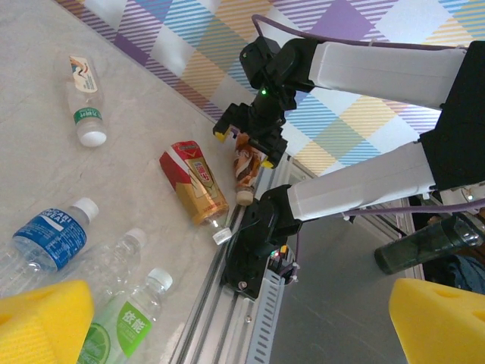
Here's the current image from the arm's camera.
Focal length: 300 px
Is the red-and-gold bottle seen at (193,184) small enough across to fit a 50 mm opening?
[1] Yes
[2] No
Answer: 2
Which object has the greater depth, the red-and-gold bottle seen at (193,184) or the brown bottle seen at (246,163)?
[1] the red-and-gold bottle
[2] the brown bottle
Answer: 2
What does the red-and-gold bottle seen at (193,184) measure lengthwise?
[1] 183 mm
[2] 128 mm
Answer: 1
